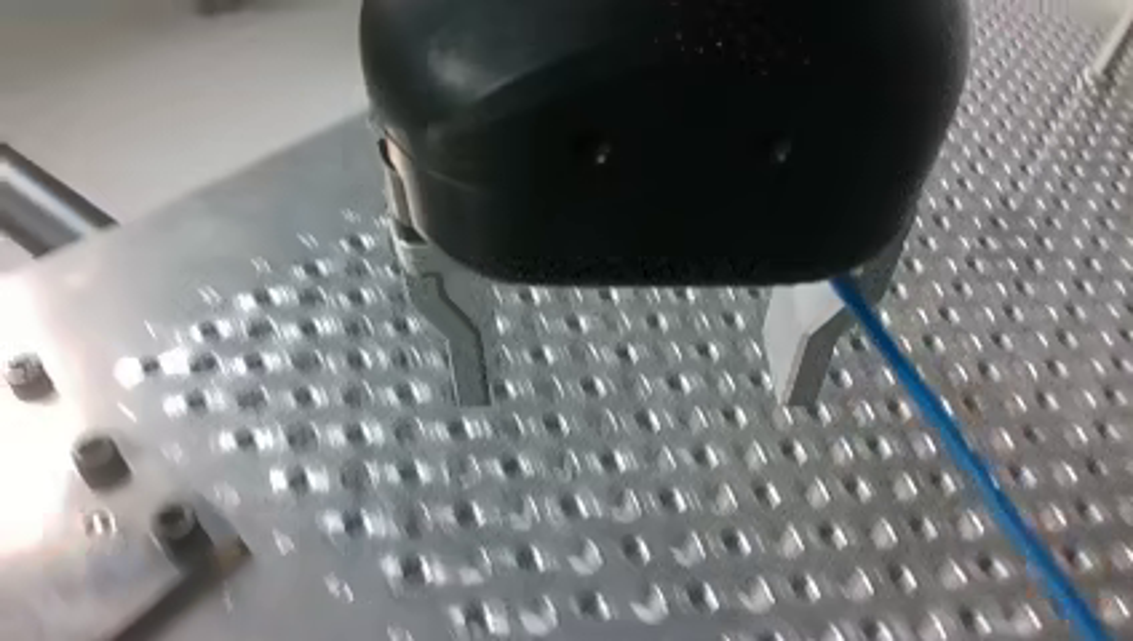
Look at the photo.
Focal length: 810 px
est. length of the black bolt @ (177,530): 1.6 centimeters
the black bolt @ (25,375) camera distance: 22.3 centimeters
